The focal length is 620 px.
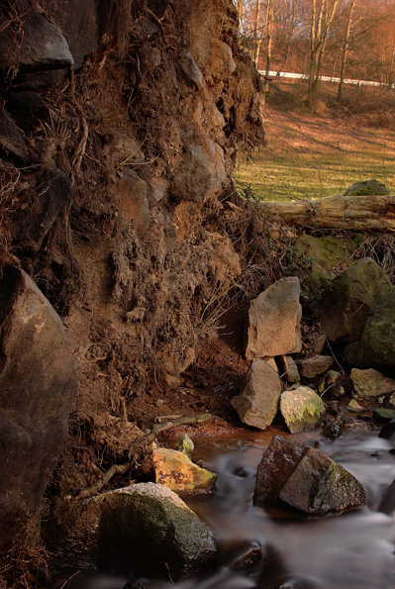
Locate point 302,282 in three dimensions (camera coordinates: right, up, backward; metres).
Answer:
(1.21, 0.14, -6.99)

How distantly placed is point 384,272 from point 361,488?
11.1 ft

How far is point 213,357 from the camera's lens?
5652 millimetres

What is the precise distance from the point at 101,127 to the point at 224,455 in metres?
2.52

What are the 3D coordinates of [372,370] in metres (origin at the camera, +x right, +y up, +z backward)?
(1.72, -0.75, -5.91)

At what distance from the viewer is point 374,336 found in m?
5.90

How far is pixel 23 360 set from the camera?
2.88 meters

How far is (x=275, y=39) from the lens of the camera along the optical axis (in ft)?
95.7

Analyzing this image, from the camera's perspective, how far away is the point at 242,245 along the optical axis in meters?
6.37

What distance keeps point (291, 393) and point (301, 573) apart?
6.65 feet

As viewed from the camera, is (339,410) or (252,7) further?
(252,7)

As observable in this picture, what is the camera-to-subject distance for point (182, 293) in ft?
17.1

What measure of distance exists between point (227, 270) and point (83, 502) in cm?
294

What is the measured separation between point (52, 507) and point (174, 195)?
2596 millimetres

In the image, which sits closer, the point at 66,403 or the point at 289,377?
the point at 66,403

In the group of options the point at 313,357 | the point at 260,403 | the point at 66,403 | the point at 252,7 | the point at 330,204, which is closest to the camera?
the point at 66,403

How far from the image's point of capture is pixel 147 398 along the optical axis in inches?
193

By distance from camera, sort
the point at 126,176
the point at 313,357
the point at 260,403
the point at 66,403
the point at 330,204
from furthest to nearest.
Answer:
the point at 330,204, the point at 313,357, the point at 260,403, the point at 126,176, the point at 66,403

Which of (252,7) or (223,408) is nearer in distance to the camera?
(223,408)

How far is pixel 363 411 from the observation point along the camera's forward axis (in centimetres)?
547

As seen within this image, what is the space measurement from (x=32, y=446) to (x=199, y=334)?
2.67m

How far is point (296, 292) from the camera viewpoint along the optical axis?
5.99 m

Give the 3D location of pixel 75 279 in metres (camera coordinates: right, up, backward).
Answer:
(-0.71, 0.09, -3.67)
